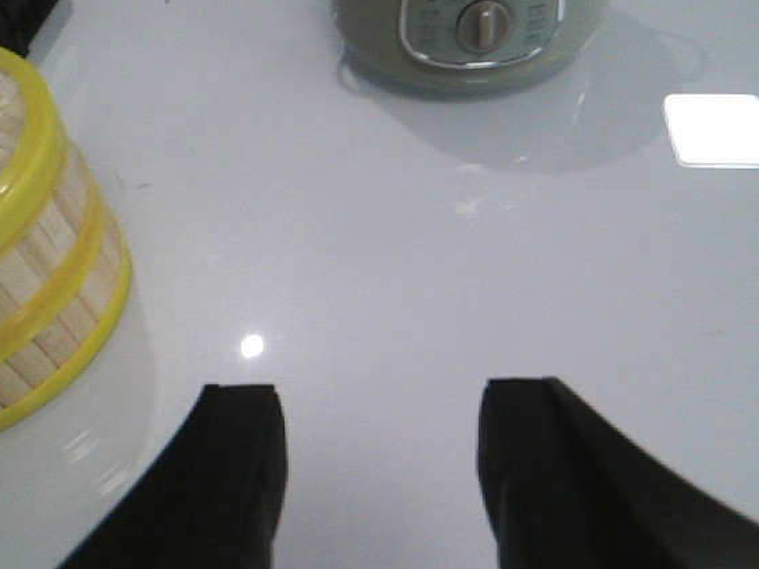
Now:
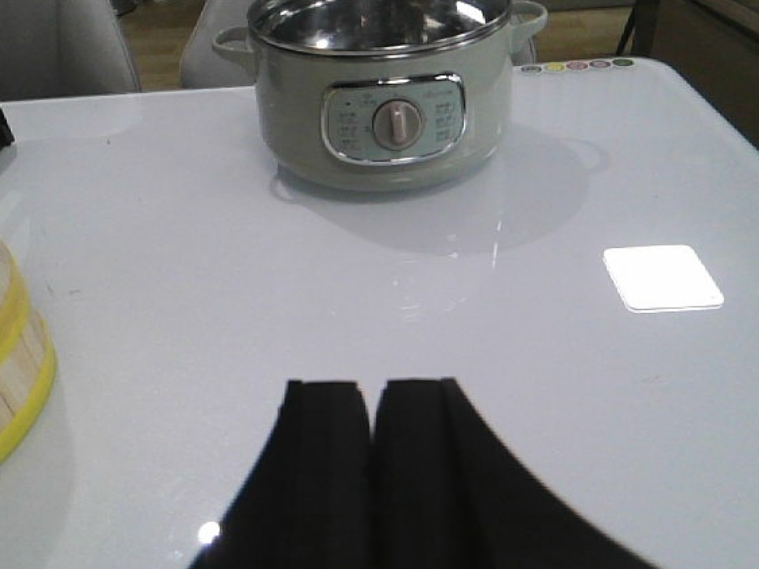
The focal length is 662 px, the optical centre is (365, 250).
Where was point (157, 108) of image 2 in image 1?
out of view
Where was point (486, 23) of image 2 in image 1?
out of view
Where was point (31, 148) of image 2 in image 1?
[86, 2]
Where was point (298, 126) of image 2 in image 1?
[373, 16]
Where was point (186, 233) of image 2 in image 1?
[251, 124]
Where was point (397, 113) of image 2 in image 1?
[485, 15]
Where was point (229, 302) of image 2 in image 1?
[296, 212]
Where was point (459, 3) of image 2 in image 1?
out of view
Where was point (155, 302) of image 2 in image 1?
[223, 204]
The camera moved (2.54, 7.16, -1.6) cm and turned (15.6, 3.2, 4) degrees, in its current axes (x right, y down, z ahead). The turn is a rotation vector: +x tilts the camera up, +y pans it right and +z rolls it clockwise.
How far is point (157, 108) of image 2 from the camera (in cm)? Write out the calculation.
Match in image 1: out of view, so can't triangulate
Depth by eye ≈ 80.0 cm
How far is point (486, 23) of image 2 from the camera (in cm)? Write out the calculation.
Match in image 1: out of view, so can't triangulate
Depth by eye ≈ 55.5 cm
